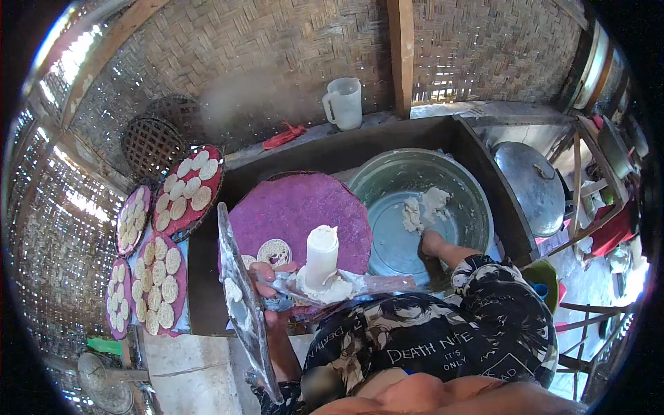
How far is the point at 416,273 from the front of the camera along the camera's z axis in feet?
1.917

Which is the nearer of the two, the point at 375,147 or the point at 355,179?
the point at 355,179

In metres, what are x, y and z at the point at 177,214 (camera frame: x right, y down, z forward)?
(-0.497, 0.018, 0.548)

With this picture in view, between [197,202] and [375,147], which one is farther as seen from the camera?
[375,147]

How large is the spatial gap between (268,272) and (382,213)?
0.498 m

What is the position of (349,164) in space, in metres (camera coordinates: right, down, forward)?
(0.065, -0.170, 0.795)

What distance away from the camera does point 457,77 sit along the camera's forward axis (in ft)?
2.130

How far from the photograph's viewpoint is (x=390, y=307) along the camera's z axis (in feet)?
1.023

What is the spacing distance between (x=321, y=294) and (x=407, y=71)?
0.656 meters

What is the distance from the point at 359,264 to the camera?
1.375ft

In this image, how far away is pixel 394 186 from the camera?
2.281 feet

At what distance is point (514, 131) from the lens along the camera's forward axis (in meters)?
0.748

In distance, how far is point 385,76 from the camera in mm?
641

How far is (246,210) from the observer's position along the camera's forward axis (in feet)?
1.786

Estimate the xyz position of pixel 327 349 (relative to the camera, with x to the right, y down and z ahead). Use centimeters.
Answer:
(-0.7, 22.6, 28.6)

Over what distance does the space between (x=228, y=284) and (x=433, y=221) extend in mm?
624

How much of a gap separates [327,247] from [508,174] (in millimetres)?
770

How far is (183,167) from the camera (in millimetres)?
638

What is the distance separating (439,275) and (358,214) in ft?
1.029

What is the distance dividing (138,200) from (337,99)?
0.927m
